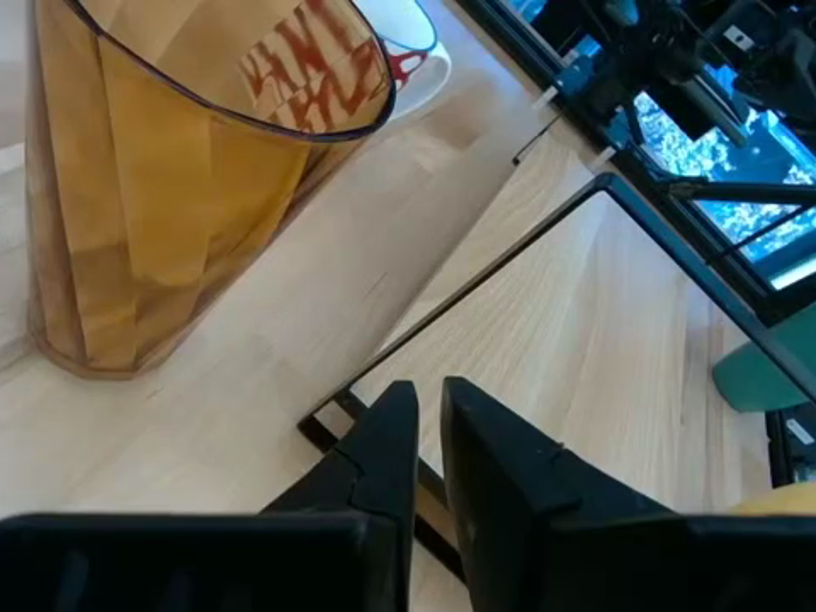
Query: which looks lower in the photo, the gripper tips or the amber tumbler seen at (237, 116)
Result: the gripper tips
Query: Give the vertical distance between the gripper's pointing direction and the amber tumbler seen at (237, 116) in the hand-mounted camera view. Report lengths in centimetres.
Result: up: 5.4 centimetres
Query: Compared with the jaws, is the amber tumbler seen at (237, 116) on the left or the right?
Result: left
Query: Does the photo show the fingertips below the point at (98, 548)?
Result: no
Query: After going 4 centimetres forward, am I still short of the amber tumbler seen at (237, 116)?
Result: no
